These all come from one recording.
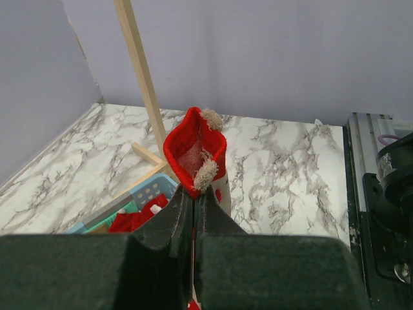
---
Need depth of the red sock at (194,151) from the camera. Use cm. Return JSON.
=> {"answer_cm": 15.8}
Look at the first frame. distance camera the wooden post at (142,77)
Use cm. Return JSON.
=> {"answer_cm": 38.6}
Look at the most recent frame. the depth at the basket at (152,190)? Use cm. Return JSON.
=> {"answer_cm": 42.9}
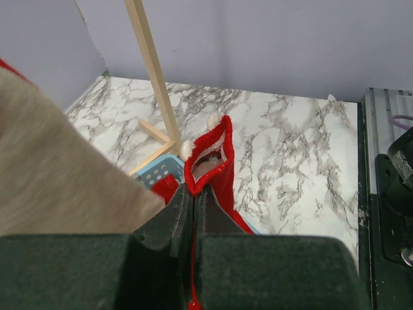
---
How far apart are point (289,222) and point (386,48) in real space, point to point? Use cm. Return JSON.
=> {"answer_cm": 42.1}
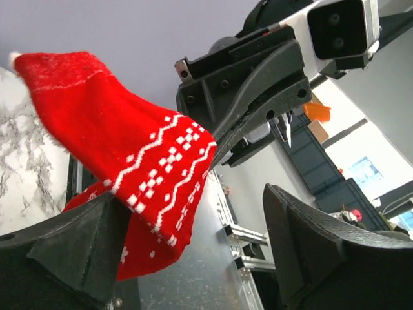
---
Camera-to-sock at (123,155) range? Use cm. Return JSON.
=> {"answer_cm": 11.3}
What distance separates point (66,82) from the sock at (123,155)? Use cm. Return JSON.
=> {"answer_cm": 4.1}
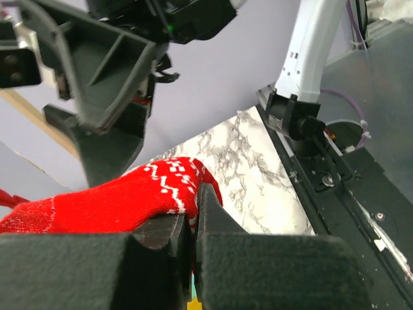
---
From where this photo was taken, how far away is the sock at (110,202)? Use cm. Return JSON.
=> {"answer_cm": 10.1}
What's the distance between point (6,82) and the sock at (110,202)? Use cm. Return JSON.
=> {"answer_cm": 22.3}
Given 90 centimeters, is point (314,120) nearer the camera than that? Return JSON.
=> {"answer": true}
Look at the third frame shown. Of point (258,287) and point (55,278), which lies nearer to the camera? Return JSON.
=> {"answer": "point (55,278)"}
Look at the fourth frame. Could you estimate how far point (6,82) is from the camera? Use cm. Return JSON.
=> {"answer_cm": 23.7}
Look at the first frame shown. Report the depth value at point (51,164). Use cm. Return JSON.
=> {"answer_cm": 61.1}
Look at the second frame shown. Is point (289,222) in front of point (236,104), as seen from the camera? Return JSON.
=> {"answer": true}
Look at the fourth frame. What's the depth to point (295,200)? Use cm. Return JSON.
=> {"answer_cm": 46.6}
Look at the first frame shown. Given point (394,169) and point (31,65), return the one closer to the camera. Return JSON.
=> {"answer": "point (394,169)"}
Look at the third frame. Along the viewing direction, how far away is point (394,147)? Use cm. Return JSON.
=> {"answer_cm": 277.5}
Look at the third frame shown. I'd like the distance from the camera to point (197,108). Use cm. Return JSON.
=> {"answer_cm": 19.7}
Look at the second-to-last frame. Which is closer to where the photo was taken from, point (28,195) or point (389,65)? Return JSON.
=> {"answer": "point (28,195)"}
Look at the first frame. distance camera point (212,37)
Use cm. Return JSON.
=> {"answer_cm": 59.8}
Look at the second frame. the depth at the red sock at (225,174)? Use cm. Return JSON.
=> {"answer_cm": 15.1}
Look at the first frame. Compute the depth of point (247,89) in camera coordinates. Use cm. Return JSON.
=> {"answer_cm": 66.4}
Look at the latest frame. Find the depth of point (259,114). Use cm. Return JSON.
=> {"answer_cm": 69.7}
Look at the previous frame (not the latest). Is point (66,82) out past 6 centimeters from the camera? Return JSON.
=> {"answer": true}
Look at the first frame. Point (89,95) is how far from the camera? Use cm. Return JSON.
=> {"answer_cm": 79.6}
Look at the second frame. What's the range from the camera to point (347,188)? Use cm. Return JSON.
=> {"answer_cm": 43.9}
